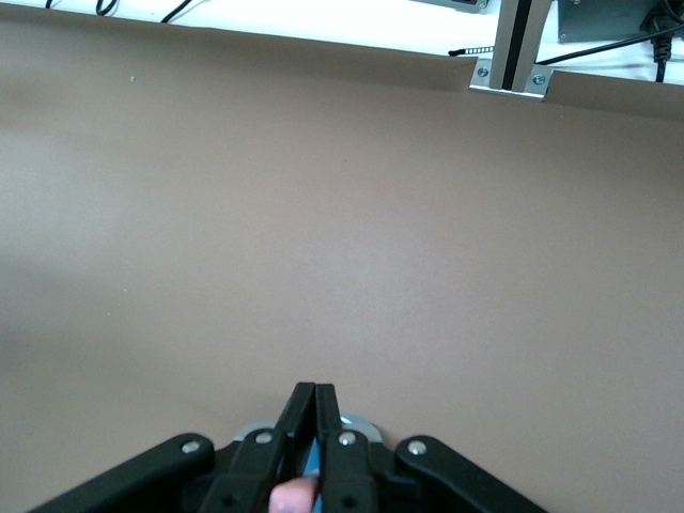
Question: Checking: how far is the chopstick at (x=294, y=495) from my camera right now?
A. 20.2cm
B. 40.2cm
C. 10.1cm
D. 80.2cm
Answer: C

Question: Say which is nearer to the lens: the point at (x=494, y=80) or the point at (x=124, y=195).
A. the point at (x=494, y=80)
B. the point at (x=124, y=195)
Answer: A

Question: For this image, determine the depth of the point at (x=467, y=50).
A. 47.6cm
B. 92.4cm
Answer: A

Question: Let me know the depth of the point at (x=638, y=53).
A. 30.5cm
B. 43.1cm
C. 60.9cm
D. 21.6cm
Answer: B

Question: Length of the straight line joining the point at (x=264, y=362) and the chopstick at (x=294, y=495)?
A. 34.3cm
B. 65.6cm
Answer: A

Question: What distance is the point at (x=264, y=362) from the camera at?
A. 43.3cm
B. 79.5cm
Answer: A

